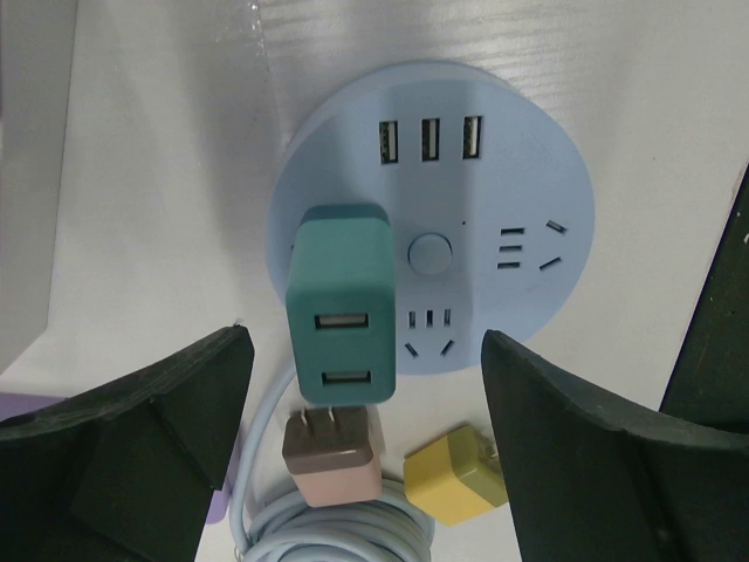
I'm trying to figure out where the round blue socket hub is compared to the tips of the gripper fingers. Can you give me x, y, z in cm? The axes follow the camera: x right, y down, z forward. (4.5, -4.9, -1.4)
